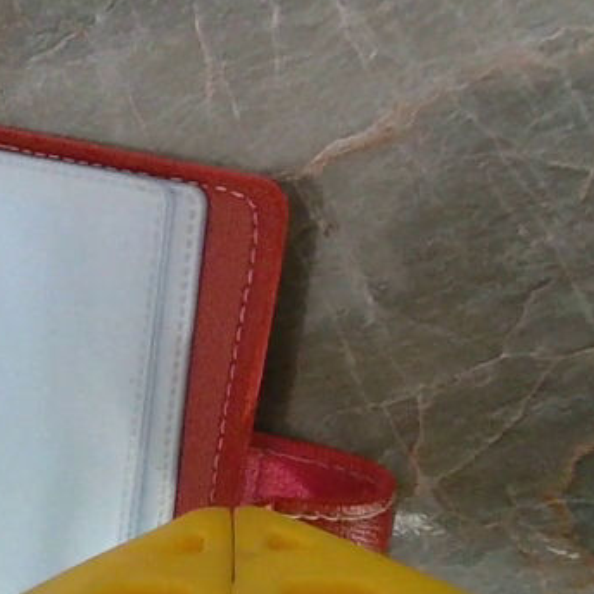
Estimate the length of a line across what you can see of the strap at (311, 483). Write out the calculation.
True size ≈ 2.5 cm
Endpoints: (247, 460), (395, 513)
Apparent size = √((395 − 247)² + (513 − 460)²) = 157 px
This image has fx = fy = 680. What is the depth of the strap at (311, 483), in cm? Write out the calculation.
Depth = focal length × true size / apparent size = 680 × 2.5 / 157 = 10.8 cm
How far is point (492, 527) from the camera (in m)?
0.10
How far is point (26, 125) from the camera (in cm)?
12.0
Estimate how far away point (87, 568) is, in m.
0.07
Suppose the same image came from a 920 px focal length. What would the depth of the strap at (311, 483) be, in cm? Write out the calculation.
Depth = focal length × true size / apparent size = 920 × 2.5 / 157 = 14.6 cm
